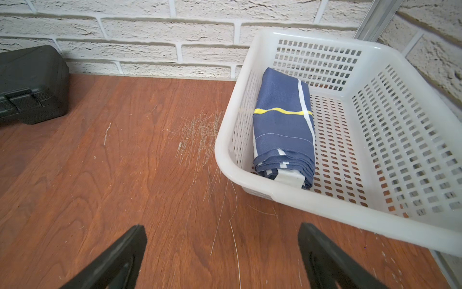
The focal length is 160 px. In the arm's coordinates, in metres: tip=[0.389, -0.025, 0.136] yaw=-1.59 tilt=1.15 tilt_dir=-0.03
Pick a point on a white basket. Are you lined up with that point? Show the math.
White basket: at (387, 187)
Where the gripper would land, going straight down: (222, 260)
Gap right in the picture: about 0.236 m
Gap up in the picture: about 0.085 m
Picture right, in the arm's axes = (cos(yaw), sin(yaw)) = (cos(-1.59), sin(-1.59)) = (-0.019, -1.000)
Picture up, in the arm's axes = (-sin(yaw), cos(yaw)) = (1.000, -0.019)
Move = gap right * picture right + gap up * picture up = 0.236 * (-0.019, -1.000) + 0.085 * (1.000, -0.019) = (0.081, -0.238) m
Goal = tip + move = (0.389, -0.025) + (0.081, -0.238) = (0.470, -0.263) m
Length of the move = sqrt(0.081^2 + (-0.238)^2) = 0.251 m
Lined up (within 0.02 m)? 0.251 >= 0.02, so no
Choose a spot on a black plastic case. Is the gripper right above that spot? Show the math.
Black plastic case: at (34, 70)
Where the gripper would land, going straight down: (222, 260)
Gap right in the picture: about -0.359 m
Gap up in the picture: about 0.263 m
Picture right, in the arm's axes = (cos(yaw), sin(yaw)) = (cos(-1.59), sin(-1.59)) = (-0.019, -1.000)
Picture up, in the arm's axes = (-sin(yaw), cos(yaw)) = (1.000, -0.019)
Move = gap right * picture right + gap up * picture up = -0.359 * (-0.019, -1.000) + 0.263 * (1.000, -0.019) = (0.270, 0.354) m
Goal = tip + move = (0.389, -0.025) + (0.270, 0.354) = (0.659, 0.329) m
Length of the move = sqrt(0.270^2 + 0.354^2) = 0.445 m
Lined up (within 0.02 m)? 0.445 >= 0.02, so no
